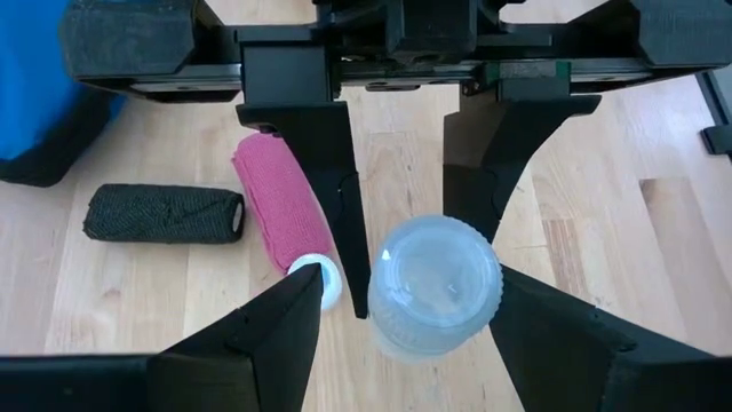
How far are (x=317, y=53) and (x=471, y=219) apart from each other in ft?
0.22

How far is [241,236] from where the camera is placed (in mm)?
281

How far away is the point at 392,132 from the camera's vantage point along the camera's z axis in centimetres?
31.5

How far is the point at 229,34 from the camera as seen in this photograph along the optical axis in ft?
0.32

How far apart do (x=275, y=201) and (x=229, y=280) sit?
0.227 feet

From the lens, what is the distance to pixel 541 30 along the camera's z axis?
0.11 meters

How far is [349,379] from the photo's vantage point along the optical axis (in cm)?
25.3

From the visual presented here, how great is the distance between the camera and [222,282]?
271mm

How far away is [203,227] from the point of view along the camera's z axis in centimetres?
25.4

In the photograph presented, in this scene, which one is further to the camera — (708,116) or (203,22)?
(708,116)

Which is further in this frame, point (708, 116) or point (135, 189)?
point (708, 116)

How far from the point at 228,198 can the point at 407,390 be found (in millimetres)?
182

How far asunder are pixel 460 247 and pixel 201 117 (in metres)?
0.29

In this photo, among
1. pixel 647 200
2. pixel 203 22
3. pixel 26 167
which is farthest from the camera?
pixel 647 200

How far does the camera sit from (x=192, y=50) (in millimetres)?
86

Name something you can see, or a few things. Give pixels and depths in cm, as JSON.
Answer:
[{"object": "vial", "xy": [435, 285], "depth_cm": 8.3}]

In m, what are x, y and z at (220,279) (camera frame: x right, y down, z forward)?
(-0.109, 0.052, 0.271)

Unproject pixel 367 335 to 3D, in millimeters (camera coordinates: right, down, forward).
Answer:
(-1, 90, 263)
